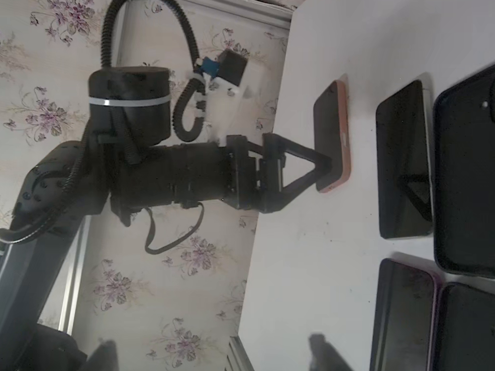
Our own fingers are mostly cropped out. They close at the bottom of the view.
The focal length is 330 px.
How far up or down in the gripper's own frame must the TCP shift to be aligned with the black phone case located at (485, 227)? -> 6.2 centimeters down.
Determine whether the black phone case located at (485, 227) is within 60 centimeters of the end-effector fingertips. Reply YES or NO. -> YES.
